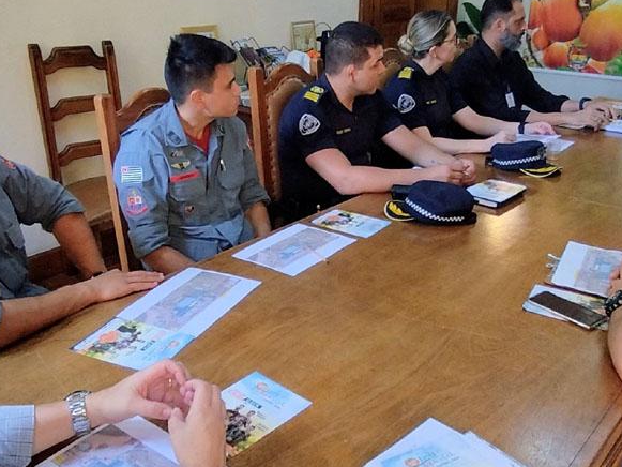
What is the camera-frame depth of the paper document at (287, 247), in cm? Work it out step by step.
Edge pixels: (233, 255), (354, 239)
Actual size parallel to the image plane ≈ 30.4 cm
Size in pixels = √((354 − 233)² + (255 − 239)²) = 122 px
Focal length ≈ 600 px
Depth = focal length × actual size ÷ size in pixels = 600 × 30.4 ÷ 122 = 149.5 cm
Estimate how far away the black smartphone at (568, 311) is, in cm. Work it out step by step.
Edge pixels: (531, 296), (603, 324)
Actual size parallel to the image plane ≈ 15.9 cm
Size in pixels = √((603 − 531)² + (324 − 296)²) = 77 px
Depth = focal length × actual size ÷ size in pixels = 600 × 15.9 ÷ 77 = 123.9 cm
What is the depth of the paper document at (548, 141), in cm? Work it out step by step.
Edge pixels: (516, 140), (573, 141)
Actual size parallel to the image plane ≈ 24.4 cm
Size in pixels = √((573 − 516)² + (141 − 140)²) = 57 px
Depth = focal length × actual size ÷ size in pixels = 600 × 24.4 ÷ 57 = 256.8 cm
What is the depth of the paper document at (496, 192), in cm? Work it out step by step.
Edge pixels: (468, 187), (517, 198)
Actual size parallel to the image plane ≈ 16.1 cm
Size in pixels = √((517 − 468)² + (198 − 187)²) = 50 px
Depth = focal length × actual size ÷ size in pixels = 600 × 16.1 ÷ 50 = 193.2 cm
